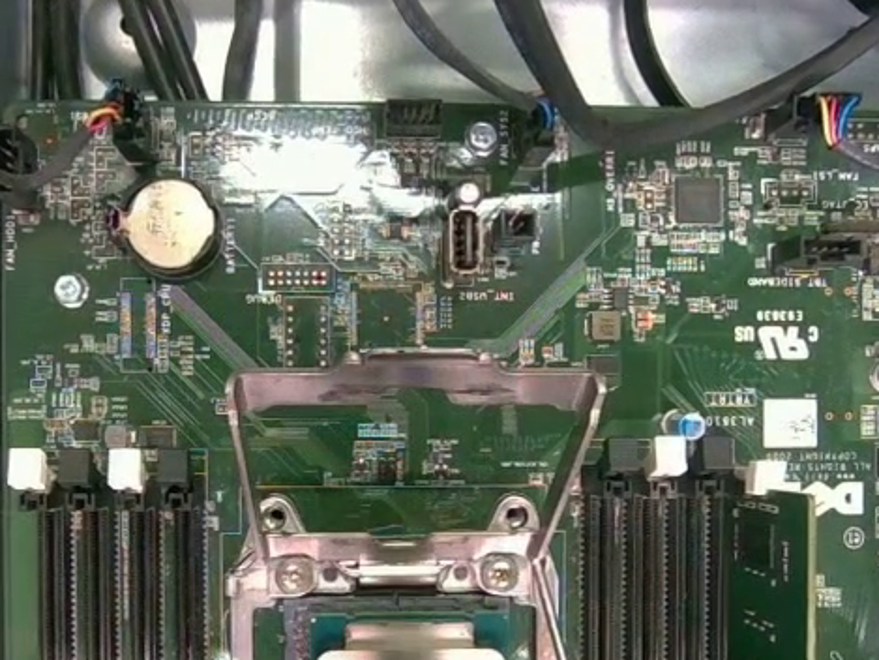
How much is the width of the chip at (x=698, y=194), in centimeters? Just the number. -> 1.1
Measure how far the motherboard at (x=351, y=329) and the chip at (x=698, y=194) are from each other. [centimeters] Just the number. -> 8.9
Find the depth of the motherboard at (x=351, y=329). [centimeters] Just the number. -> 17.5
